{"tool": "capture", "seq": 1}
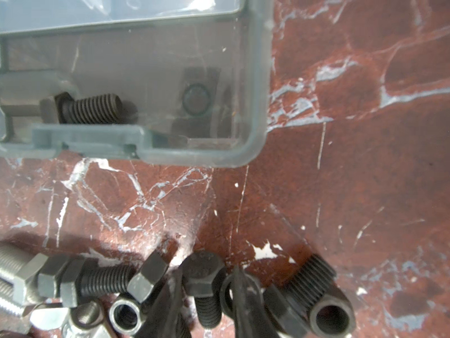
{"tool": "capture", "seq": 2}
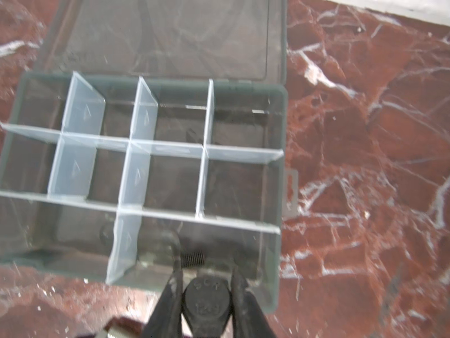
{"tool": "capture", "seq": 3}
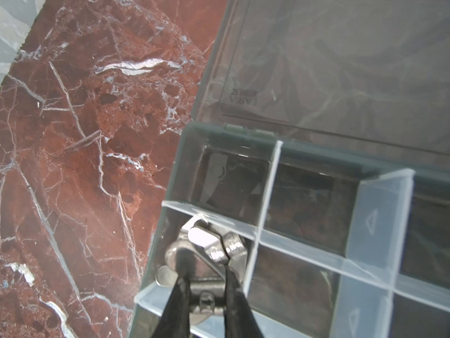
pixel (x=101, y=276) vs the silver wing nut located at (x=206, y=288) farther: Pixel (x=101, y=276)
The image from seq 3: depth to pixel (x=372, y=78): 18.7 cm
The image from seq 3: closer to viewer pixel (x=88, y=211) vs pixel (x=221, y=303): Pixel (x=221, y=303)
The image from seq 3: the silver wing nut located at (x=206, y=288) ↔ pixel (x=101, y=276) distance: 18.6 cm
